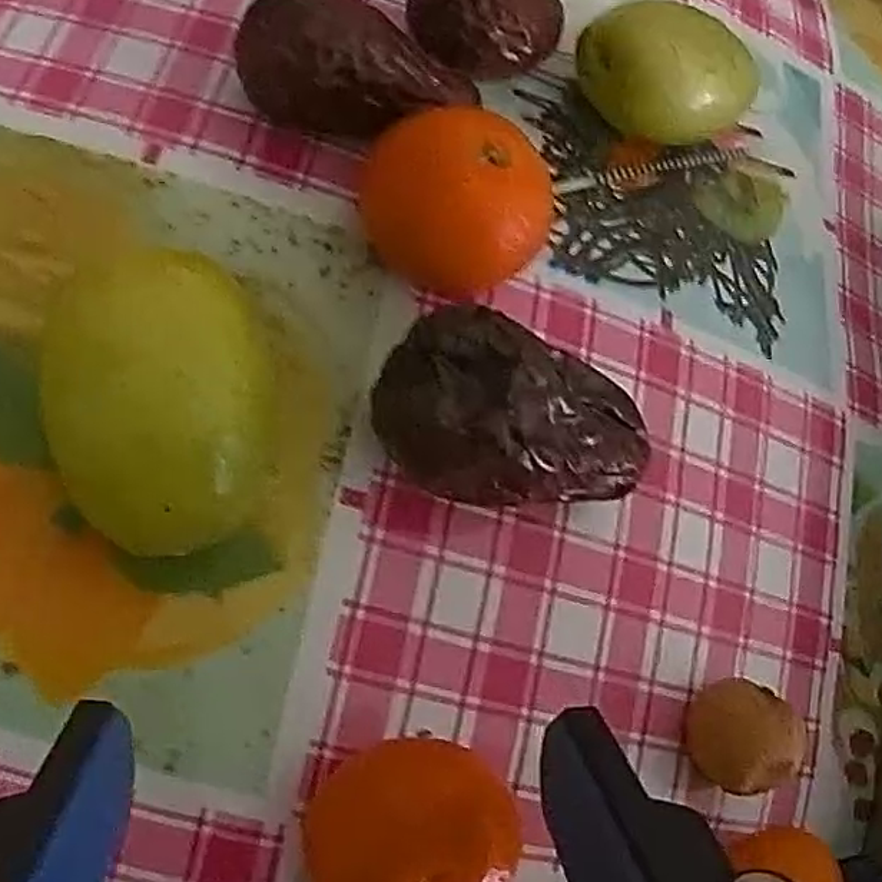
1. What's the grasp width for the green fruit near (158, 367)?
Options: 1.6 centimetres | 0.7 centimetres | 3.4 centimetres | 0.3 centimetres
3.4 centimetres
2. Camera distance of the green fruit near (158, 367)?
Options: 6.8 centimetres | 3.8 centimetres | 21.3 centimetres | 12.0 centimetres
12.0 centimetres
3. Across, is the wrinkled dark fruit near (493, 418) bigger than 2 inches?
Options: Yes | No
No
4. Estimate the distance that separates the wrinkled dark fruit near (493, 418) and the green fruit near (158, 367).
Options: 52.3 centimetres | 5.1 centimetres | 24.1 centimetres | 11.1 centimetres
5.1 centimetres
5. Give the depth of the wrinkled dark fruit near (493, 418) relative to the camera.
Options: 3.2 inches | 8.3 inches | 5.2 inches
5.2 inches
